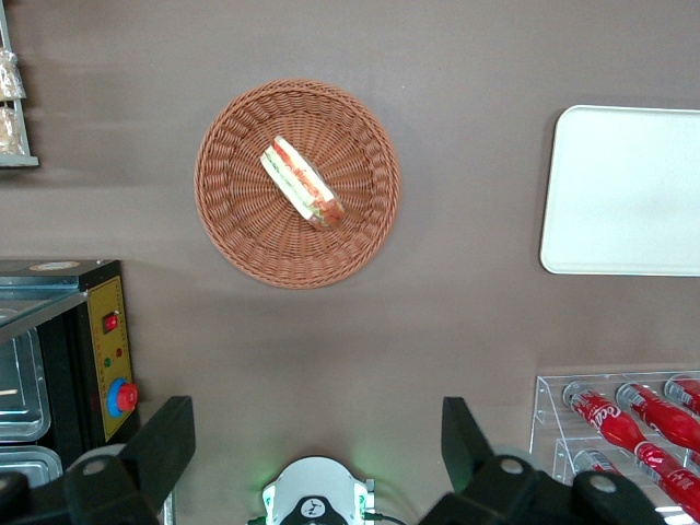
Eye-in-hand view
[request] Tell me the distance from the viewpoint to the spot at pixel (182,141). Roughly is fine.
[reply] Measured from the camera, the spot at pixel (182,141) is 64 centimetres away.
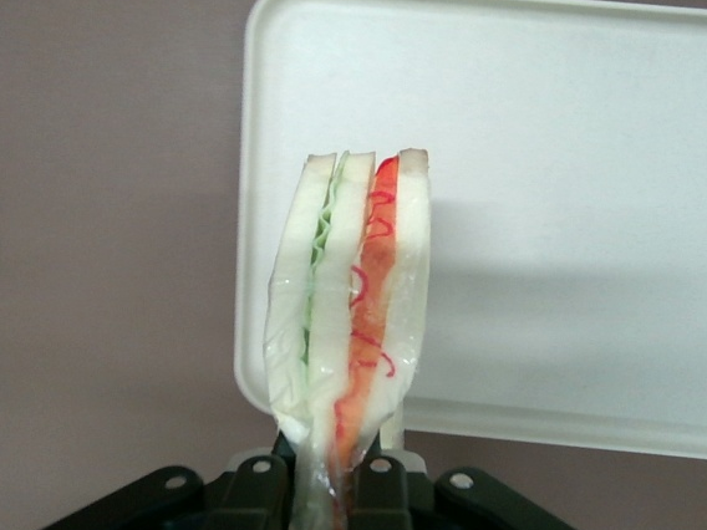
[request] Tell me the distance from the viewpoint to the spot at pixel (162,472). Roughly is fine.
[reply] Measured from the camera, the spot at pixel (162,472) is 11 centimetres away.
